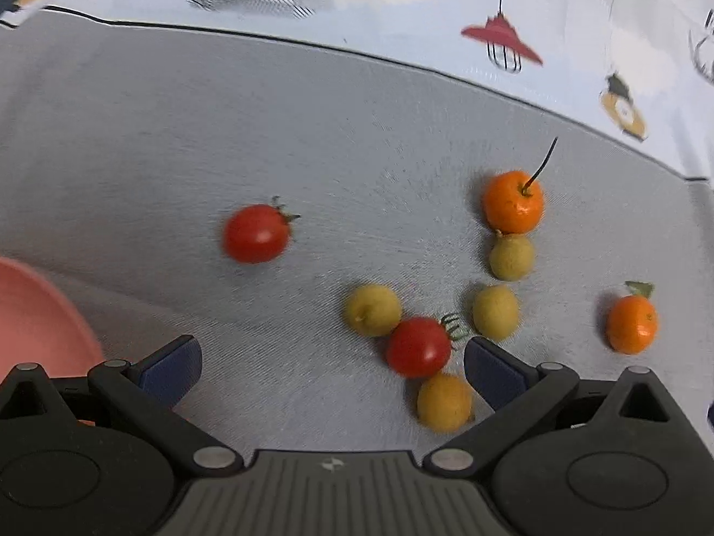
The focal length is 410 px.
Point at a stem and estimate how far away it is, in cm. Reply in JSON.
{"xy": [526, 186], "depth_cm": 21.5}
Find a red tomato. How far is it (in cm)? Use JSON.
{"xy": [420, 345], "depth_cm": 18.6}
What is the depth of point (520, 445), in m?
0.06
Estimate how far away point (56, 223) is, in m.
0.20
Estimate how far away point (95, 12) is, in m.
0.26
